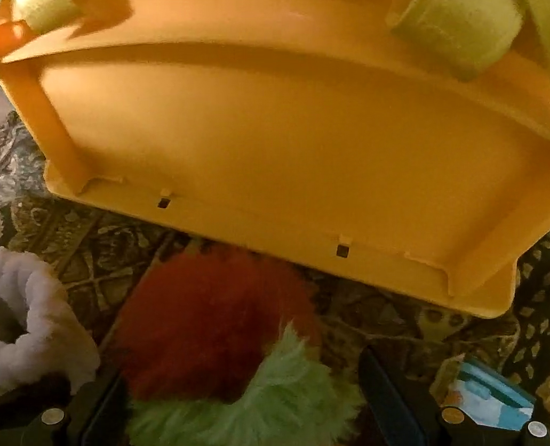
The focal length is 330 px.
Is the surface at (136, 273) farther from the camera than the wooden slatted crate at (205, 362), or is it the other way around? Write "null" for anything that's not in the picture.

null

